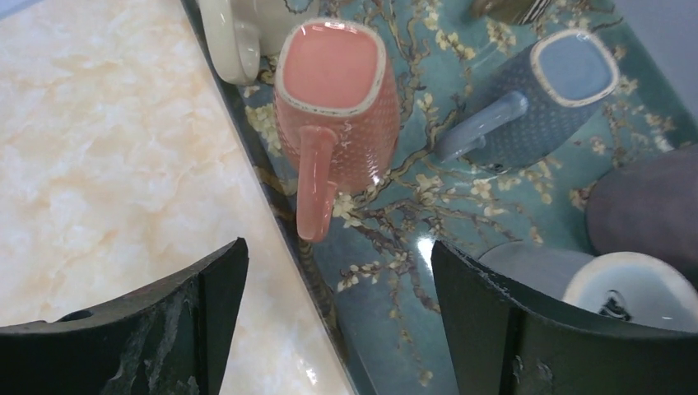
### Of the pink mug at pixel (335,88) or the cup at pixel (629,287), which would a left-moving sweep hit last?
The pink mug

### From the camera's view, is the claim 'the pink mug at pixel (335,88) is not left of the cup at pixel (629,287)' mistaken?
Yes

